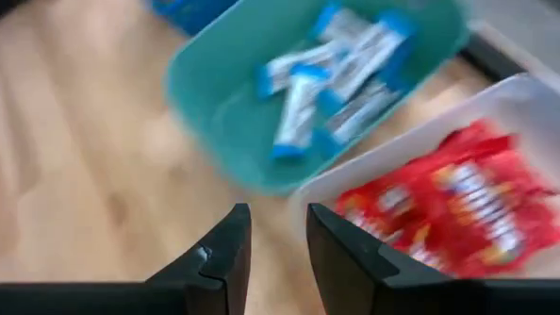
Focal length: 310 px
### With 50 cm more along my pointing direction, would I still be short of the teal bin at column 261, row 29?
No.

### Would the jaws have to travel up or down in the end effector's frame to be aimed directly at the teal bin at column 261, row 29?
Up.

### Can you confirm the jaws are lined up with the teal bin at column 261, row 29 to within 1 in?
No.

